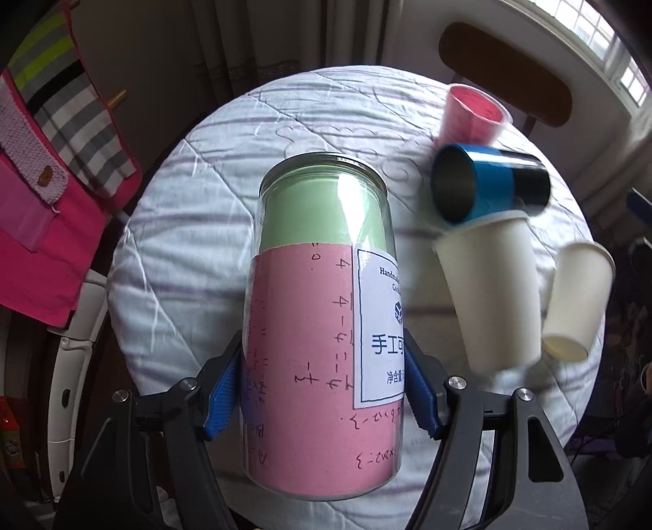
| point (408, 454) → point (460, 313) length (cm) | 10 |
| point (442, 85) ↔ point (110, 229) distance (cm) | 121 |
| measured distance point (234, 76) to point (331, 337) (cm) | 110 |
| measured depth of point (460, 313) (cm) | 14 |
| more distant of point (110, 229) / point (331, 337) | point (110, 229) |
